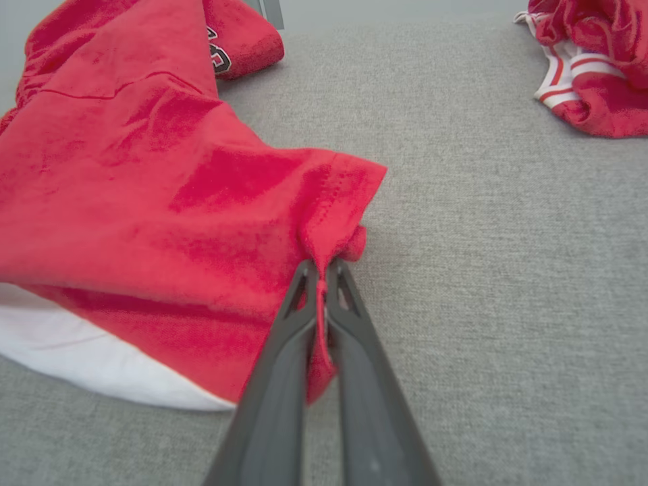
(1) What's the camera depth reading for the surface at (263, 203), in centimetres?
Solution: 12.3
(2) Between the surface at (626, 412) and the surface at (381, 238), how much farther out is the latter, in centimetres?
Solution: 4.6
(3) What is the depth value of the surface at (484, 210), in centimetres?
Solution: 15.5
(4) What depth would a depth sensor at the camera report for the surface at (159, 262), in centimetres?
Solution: 12.2
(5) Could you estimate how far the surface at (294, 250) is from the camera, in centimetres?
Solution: 11.2
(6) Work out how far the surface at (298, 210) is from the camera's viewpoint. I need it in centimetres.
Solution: 11.3
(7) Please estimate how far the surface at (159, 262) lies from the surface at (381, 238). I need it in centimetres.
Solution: 9.3
